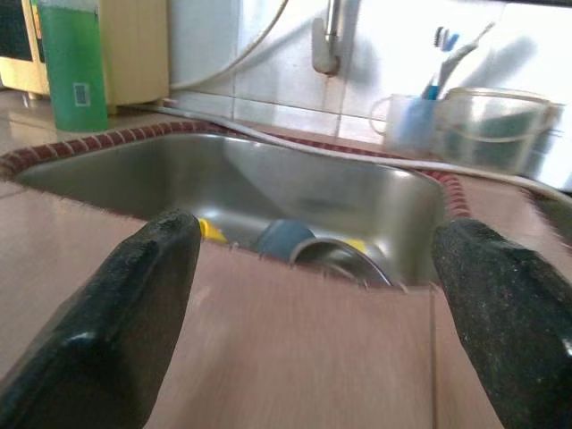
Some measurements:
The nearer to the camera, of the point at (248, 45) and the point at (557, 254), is the point at (557, 254).
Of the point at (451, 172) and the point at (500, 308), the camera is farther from the point at (451, 172).
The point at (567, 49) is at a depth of 18.2 inches.
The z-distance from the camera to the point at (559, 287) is 2.5 inches.
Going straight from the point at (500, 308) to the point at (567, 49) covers 21.8 inches.
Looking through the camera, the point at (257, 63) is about 23.5 inches away.
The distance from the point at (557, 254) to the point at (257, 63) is 19.6 inches.
